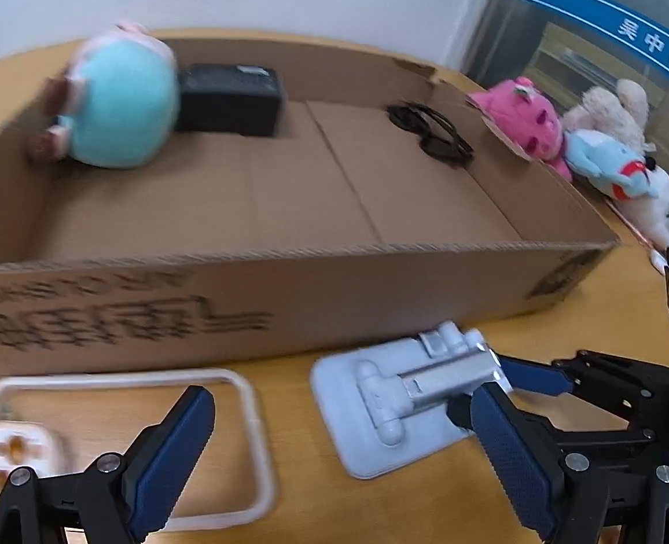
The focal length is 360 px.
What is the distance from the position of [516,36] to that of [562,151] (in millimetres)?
635

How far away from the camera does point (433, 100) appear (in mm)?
455

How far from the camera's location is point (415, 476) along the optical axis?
0.521 ft

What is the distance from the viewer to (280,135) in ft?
1.12

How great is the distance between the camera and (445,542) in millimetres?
135

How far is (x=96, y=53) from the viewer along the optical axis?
0.19 metres

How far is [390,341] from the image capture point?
0.21 metres

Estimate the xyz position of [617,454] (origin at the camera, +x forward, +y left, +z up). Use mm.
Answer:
(103, -123, -77)

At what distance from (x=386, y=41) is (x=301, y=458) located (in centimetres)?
106.8

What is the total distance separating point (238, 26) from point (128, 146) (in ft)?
2.45

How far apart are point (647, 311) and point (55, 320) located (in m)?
0.58

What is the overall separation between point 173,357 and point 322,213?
0.517ft

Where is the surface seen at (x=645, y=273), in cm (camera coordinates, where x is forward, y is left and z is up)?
(41.2, -50.0, 0.5)

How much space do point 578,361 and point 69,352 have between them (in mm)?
278

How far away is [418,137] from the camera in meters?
0.42

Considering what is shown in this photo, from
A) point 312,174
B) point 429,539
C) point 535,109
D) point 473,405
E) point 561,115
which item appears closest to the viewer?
point 473,405

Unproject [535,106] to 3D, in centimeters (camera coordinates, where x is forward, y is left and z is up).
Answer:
(45.2, -31.1, 26.4)

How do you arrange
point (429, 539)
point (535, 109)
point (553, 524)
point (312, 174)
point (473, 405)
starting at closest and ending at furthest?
point (553, 524) < point (473, 405) < point (429, 539) < point (312, 174) < point (535, 109)

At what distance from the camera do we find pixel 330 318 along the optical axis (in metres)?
0.17

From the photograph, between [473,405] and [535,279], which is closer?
[473,405]

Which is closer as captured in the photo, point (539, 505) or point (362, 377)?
point (539, 505)

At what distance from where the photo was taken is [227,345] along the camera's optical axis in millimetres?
162
